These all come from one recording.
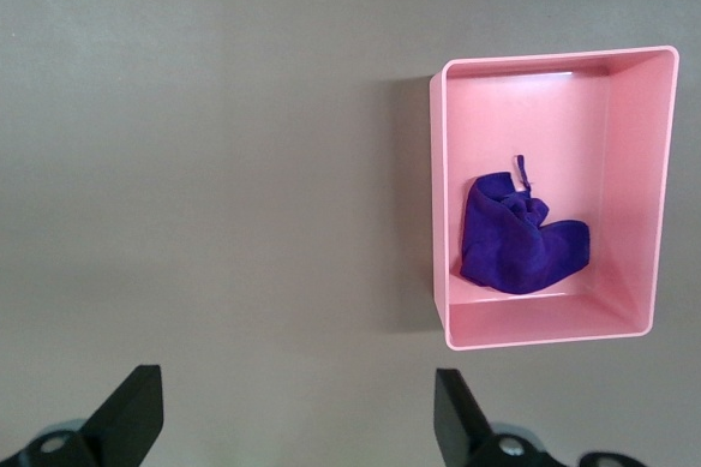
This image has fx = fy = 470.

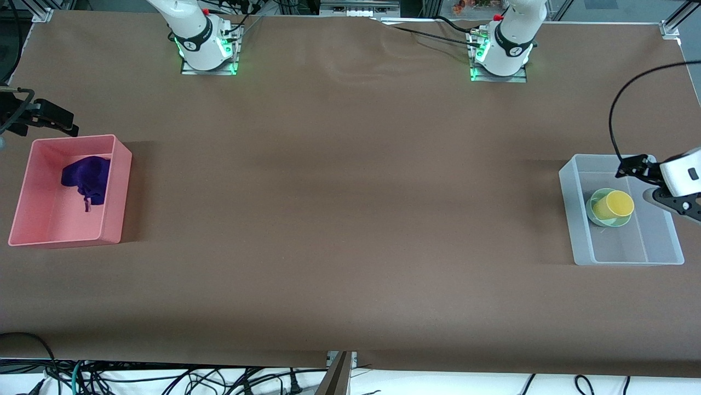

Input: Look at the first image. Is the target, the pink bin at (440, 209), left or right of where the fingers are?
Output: right
